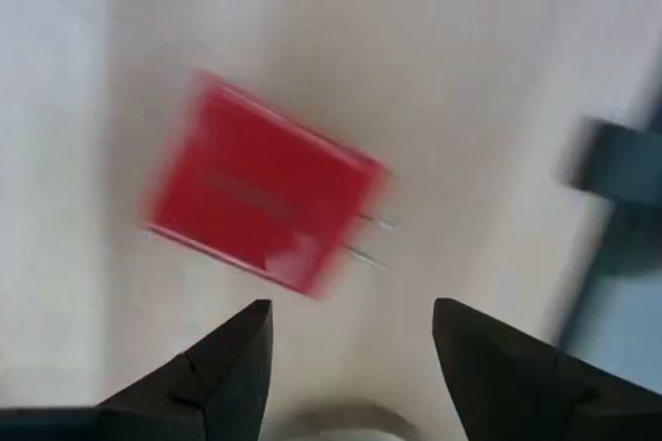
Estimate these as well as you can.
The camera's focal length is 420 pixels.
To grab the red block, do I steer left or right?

left

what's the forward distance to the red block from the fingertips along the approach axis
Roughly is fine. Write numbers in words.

two centimetres

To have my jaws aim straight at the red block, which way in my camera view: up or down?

up

